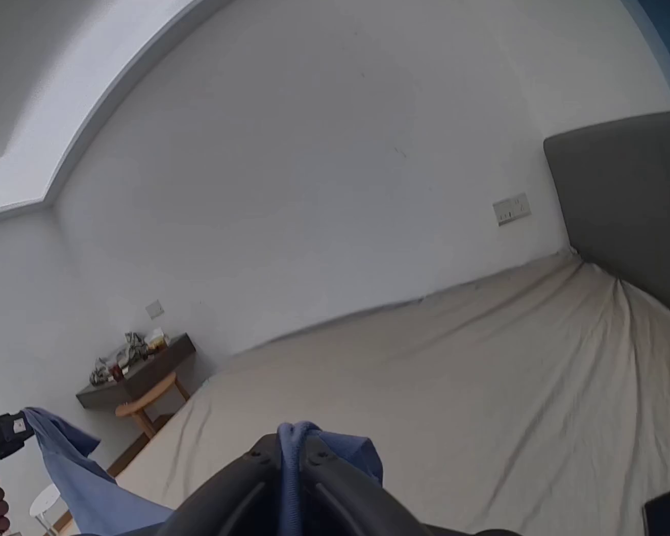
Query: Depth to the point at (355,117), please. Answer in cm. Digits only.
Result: 121
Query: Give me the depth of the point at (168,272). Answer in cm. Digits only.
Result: 163
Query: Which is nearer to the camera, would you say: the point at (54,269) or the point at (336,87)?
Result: point at (336,87)
